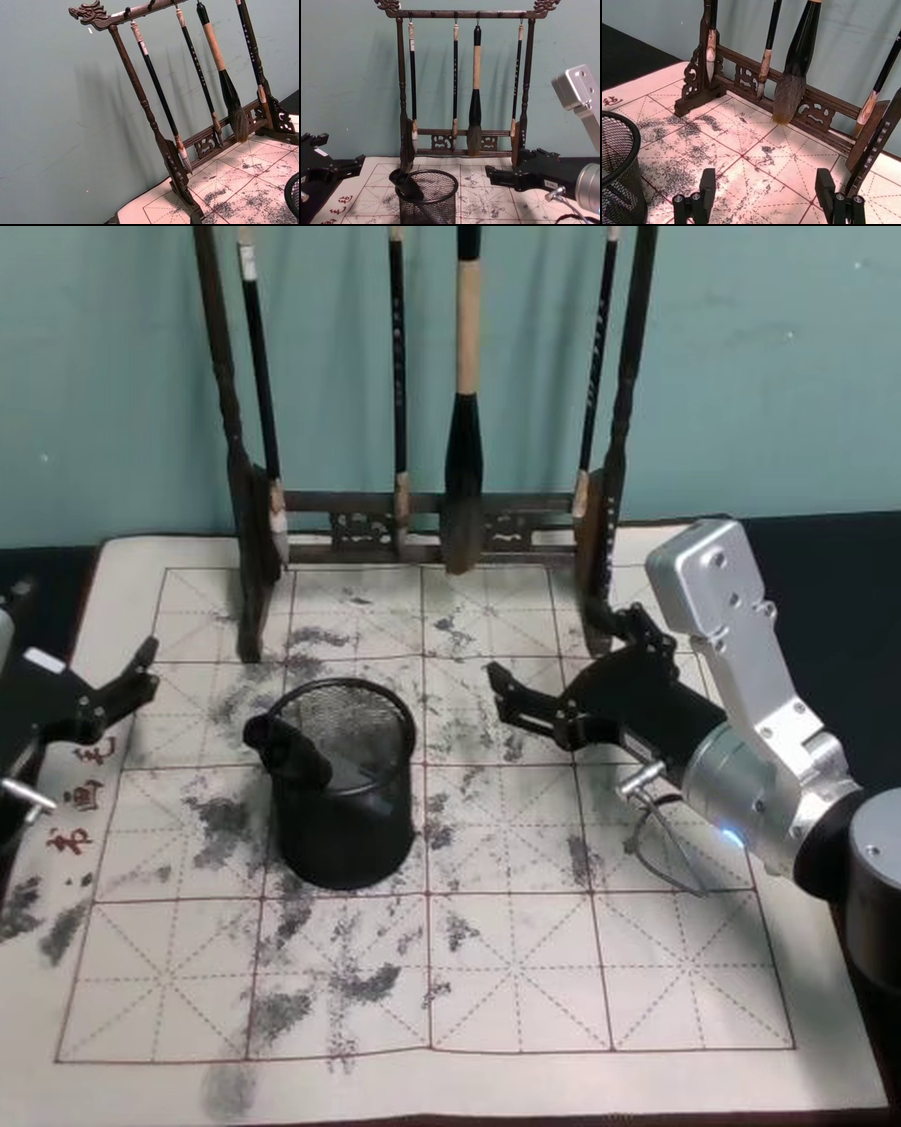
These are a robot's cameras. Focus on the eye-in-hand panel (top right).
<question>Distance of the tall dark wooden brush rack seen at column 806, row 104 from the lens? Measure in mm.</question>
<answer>Looking through the camera, the tall dark wooden brush rack seen at column 806, row 104 is about 287 millimetres away.</answer>
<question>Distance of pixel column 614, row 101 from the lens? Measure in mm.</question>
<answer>Looking through the camera, pixel column 614, row 101 is about 375 millimetres away.</answer>
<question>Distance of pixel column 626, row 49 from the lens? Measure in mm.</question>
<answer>Looking through the camera, pixel column 626, row 49 is about 514 millimetres away.</answer>
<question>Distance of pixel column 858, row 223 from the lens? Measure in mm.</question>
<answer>Looking through the camera, pixel column 858, row 223 is about 124 millimetres away.</answer>
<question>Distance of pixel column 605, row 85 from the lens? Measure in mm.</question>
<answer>Looking through the camera, pixel column 605, row 85 is about 404 millimetres away.</answer>
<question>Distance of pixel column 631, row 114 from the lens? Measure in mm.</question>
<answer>Looking through the camera, pixel column 631, row 114 is about 356 millimetres away.</answer>
